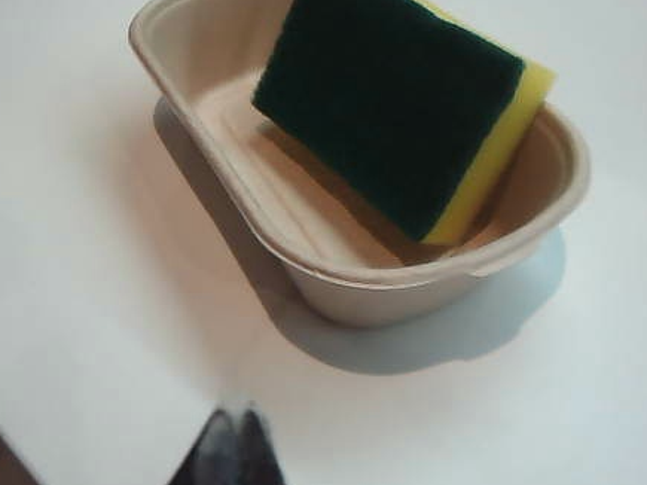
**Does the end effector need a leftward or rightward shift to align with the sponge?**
right

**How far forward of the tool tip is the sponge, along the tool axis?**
15.3 centimeters

